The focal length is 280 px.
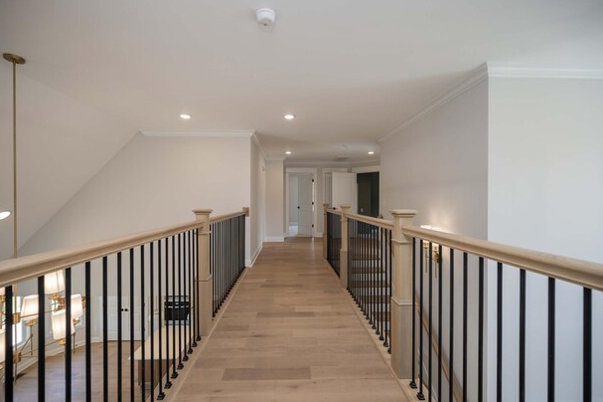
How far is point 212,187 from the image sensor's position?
462 centimetres

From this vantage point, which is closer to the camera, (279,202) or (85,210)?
(85,210)

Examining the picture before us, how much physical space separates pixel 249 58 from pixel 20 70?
211 cm

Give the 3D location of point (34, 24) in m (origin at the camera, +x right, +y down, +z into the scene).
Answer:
(-1.78, -1.17, 1.82)

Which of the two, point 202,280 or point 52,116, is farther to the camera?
point 52,116

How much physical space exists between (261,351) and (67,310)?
56.1 inches

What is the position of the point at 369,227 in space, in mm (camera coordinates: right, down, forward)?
(669, 263, 2768)

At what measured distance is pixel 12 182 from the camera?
326cm

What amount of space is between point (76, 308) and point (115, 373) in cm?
238

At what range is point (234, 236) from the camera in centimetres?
383

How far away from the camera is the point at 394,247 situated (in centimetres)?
178

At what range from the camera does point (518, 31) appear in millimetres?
1978

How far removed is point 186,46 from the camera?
210cm

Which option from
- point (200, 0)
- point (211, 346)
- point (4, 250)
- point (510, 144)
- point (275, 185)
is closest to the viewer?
point (200, 0)

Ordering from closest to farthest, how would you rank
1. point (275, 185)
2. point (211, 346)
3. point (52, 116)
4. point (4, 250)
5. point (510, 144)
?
point (211, 346), point (510, 144), point (52, 116), point (4, 250), point (275, 185)

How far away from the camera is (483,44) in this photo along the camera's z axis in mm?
2130

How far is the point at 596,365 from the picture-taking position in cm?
247

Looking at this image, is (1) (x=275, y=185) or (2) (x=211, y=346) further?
(1) (x=275, y=185)

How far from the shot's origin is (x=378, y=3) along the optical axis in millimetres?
1677

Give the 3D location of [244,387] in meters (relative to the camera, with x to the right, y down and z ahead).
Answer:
(-0.34, 1.12, 1.65)

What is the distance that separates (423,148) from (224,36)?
2850 millimetres

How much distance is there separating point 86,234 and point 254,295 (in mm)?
3302

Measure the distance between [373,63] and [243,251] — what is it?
320 centimetres
